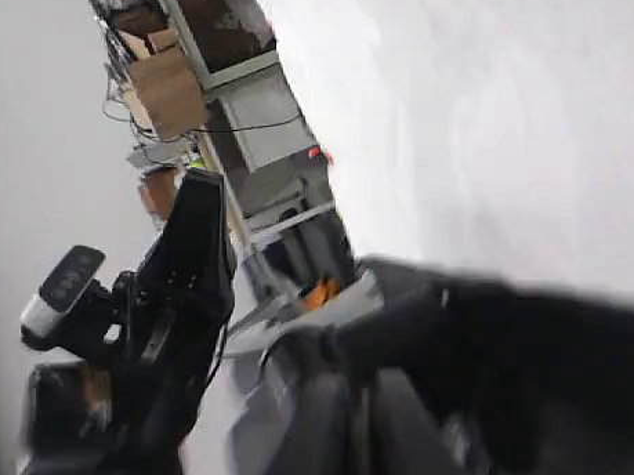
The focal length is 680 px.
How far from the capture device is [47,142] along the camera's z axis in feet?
11.041

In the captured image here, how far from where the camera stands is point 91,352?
448 millimetres

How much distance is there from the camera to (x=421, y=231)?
547mm

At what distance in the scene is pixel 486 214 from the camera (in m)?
0.426

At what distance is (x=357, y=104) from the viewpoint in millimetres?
591

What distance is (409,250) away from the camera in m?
0.595

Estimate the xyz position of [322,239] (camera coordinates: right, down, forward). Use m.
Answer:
(0.023, 0.008, 2.762)

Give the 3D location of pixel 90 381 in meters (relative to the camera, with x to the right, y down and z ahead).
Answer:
(-0.143, 0.091, 0.440)

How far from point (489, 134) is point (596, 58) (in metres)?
0.116

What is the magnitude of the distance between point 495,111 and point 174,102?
184.8cm

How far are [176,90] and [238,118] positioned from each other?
0.376 m

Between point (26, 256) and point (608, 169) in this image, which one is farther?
point (26, 256)

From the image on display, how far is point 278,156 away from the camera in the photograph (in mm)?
2540

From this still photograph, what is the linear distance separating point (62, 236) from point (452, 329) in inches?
128.19

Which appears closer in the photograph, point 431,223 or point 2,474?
point 431,223

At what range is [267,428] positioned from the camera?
48.7 cm

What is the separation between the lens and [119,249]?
3.518 m

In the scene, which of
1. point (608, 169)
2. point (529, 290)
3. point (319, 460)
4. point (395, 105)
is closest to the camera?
point (319, 460)

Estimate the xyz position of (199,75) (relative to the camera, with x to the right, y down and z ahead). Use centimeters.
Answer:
(-36.3, -50.3, 211.4)

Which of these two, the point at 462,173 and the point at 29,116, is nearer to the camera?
the point at 462,173

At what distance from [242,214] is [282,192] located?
265mm

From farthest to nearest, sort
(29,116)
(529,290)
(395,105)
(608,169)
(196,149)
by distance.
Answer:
1. (29,116)
2. (196,149)
3. (395,105)
4. (529,290)
5. (608,169)

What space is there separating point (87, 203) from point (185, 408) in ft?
10.472
